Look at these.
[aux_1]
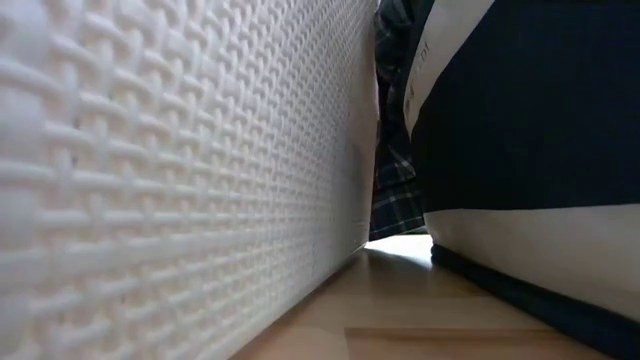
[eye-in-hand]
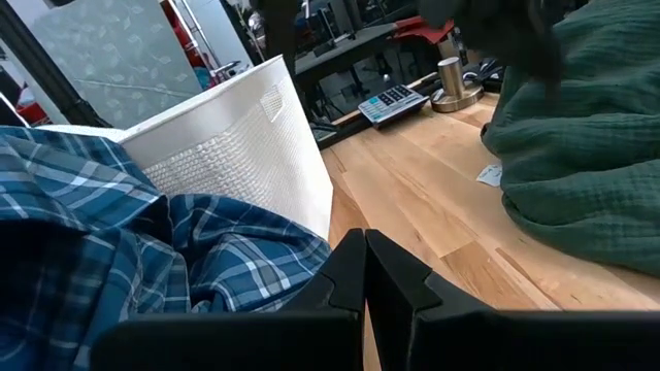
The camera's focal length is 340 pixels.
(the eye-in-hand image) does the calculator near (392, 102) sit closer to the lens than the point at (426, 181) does no
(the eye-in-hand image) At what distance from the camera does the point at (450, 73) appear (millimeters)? 618
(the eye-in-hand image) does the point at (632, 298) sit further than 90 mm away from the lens yes
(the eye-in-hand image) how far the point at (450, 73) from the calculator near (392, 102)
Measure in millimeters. 136
